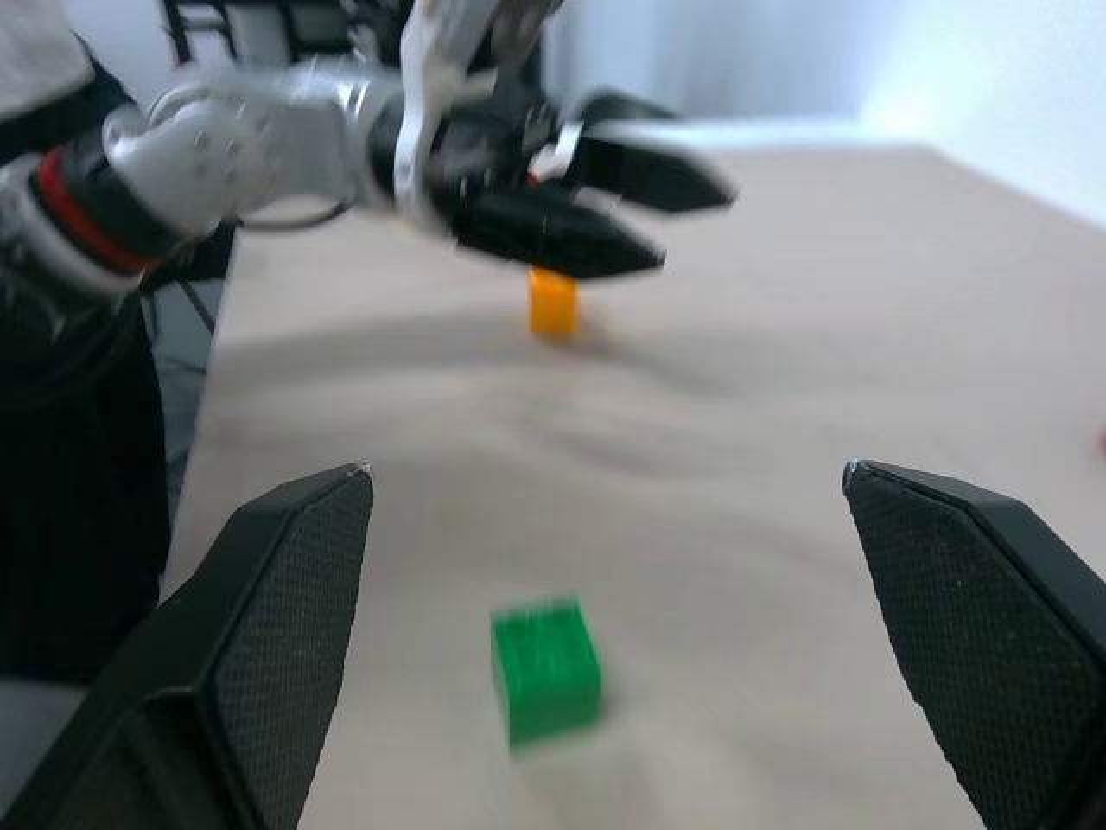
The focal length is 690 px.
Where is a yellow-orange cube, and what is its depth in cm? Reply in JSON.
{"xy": [553, 301], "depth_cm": 41.2}
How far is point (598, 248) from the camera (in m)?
0.249
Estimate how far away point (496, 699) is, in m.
0.233
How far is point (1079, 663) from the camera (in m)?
0.060
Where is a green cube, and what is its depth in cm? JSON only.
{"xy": [545, 671], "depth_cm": 20.8}
